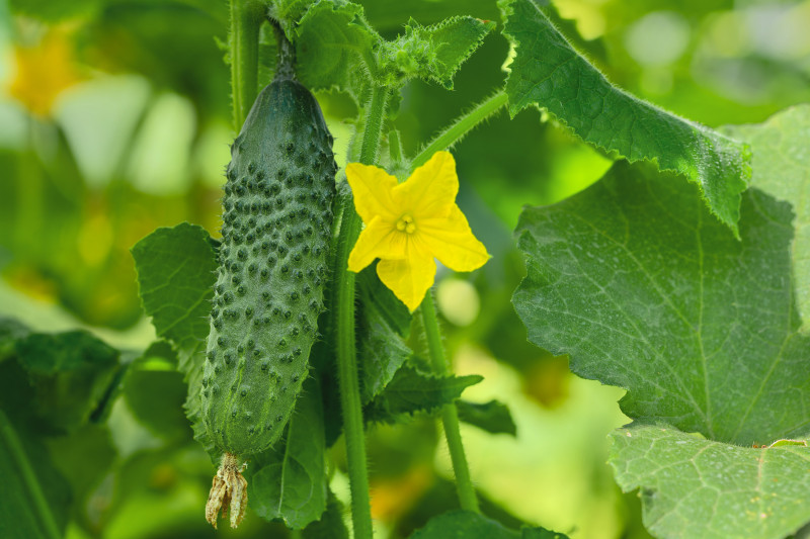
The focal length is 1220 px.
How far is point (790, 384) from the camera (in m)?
0.394
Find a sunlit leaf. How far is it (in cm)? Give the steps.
Location: (294, 467)
Edge pixels: (279, 518), (316, 380)
Apparent size = √((316 − 279)² + (518 − 380)²) = 143 px
Actual size ≈ 4.3 cm
Depth = focal length × actual size / apparent size = 1220 × 4.3 / 143 = 36.7 cm
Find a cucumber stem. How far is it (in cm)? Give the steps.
Location: (449, 409)
Edge pixels: (428, 291), (469, 510)
Apparent size = √((469 − 428)² + (510 − 291)²) = 223 px
Actual size ≈ 7.3 cm
Depth = focal length × actual size / apparent size = 1220 × 7.3 / 223 = 39.9 cm
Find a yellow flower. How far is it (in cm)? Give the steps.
Location: (411, 227)
Edge pixels: (379, 168), (431, 283)
Apparent size = √((431 − 379)² + (283 − 168)²) = 126 px
Actual size ≈ 3.6 cm
Depth = focal length × actual size / apparent size = 1220 × 3.6 / 126 = 34.9 cm
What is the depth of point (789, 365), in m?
0.398
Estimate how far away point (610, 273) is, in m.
0.402
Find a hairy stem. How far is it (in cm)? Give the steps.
Location: (348, 330)
Edge pixels: (354, 536), (379, 87)
Apparent size = √((379 − 354)² + (536 − 87)²) = 450 px
Actual size ≈ 13.6 cm
Depth = focal length × actual size / apparent size = 1220 × 13.6 / 450 = 36.9 cm
